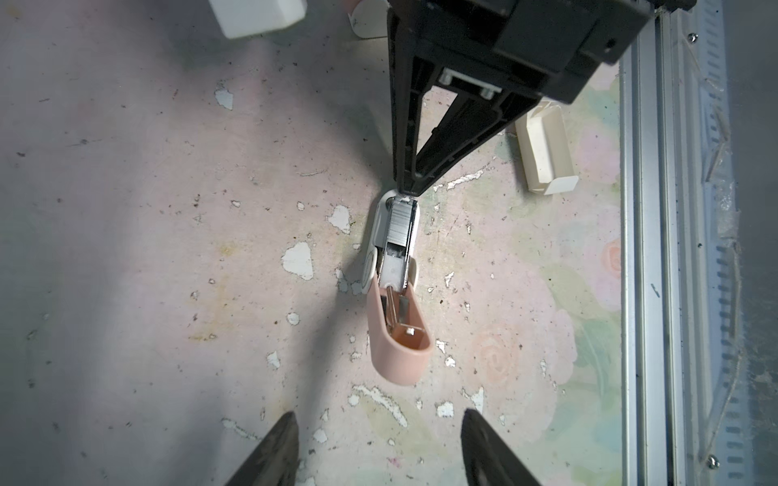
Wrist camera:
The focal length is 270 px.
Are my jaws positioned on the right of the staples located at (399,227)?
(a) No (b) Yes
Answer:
a
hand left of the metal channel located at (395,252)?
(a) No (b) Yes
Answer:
b
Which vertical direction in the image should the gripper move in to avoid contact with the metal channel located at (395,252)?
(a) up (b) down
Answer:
b
